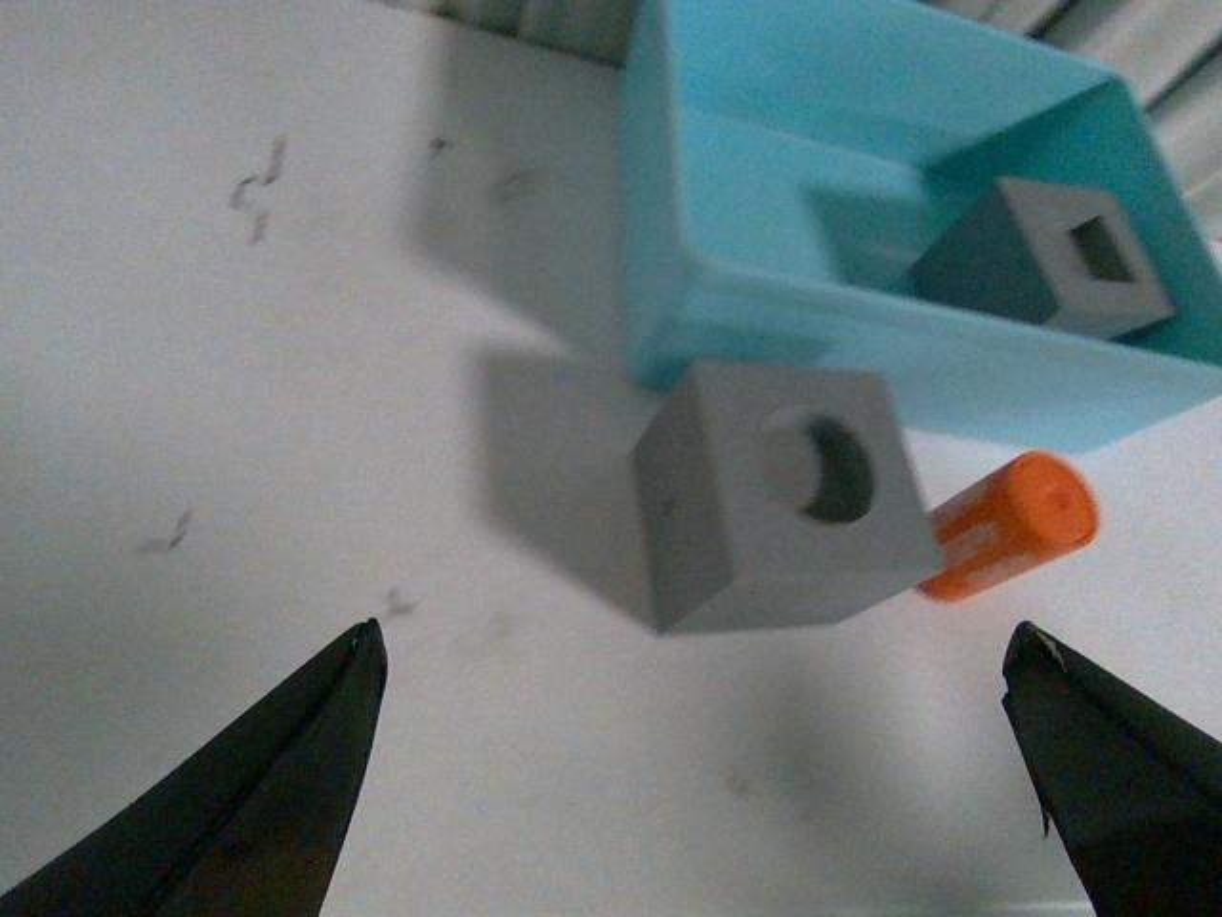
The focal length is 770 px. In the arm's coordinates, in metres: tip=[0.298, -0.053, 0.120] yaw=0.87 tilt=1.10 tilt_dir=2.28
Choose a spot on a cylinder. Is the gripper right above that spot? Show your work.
Cylinder: pixel (1024, 516)
Where the gripper would land: (451, 821)
Offset right in the image ≈ 0.206 m
Offset up in the image ≈ 0.112 m
Image right, in the arm's axes = (cos(yaw), sin(yaw)) = (cos(0.87), sin(0.87)) = (0.645, 0.764)
Image up, in the arm's axes = (-sin(yaw), cos(yaw)) = (-0.764, 0.645)
Move = offset right · image right + offset up · image up = 0.206 · (0.645, 0.764) + 0.112 · (-0.764, 0.645) = (0.047, 0.230) m
Goal = tip + move = (0.298, -0.053) + (0.047, 0.230) = (0.345, 0.177) m
Distance to move = √(0.047² + 0.230²) = 0.235 m
Lined up (within 0.02 m)? 0.235 ≥ 0.02, so no
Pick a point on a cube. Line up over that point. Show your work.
Cube: pixel (783, 514)
Where the gripper would land: (451, 821)
Offset right in the image ≈ 0.095 m
Offset up in the image ≈ 0.096 m
Image right, in the arm's axes = (cos(yaw), sin(yaw)) = (cos(0.87), sin(0.87)) = (0.645, 0.764)
Image up, in the arm's axes = (-sin(yaw), cos(yaw)) = (-0.764, 0.645)
Move = offset right · image right + offset up · image up = 0.095 · (0.645, 0.764) + 0.096 · (-0.764, 0.645) = (-0.012, 0.135) m
Goal = tip + move = (0.298, -0.053) + (-0.012, 0.135) = (0.286, 0.082) m
Distance to move = √((-0.012)² + 0.135²) = 0.136 m
Lined up to begin with (within 0.02 m)? 0.136 ≥ 0.02, so no
